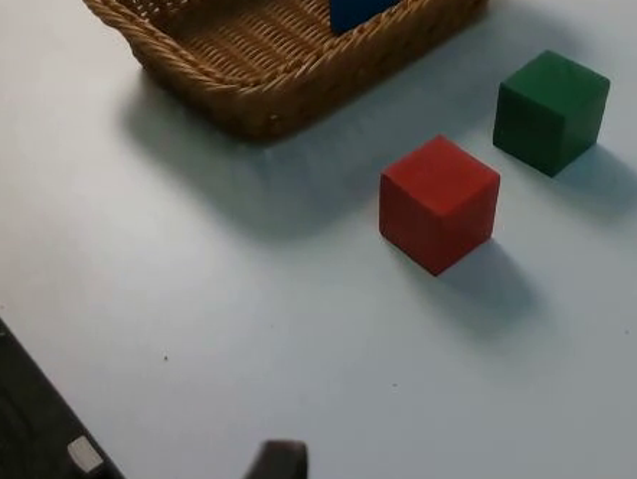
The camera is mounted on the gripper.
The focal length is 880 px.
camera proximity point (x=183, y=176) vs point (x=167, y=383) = point (x=167, y=383)
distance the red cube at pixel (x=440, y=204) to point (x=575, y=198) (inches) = 5
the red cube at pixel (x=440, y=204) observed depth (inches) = 19
